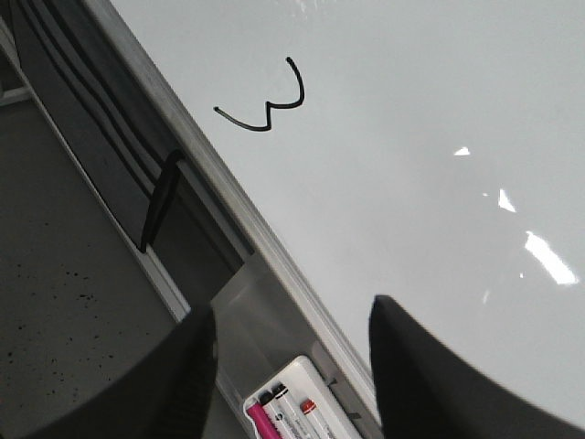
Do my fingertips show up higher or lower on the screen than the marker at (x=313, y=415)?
higher

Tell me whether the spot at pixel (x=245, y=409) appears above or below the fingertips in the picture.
below

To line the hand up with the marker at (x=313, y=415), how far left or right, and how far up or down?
2.1 centimetres right, then 28.2 centimetres down

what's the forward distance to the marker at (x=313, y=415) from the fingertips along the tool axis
25.3 centimetres

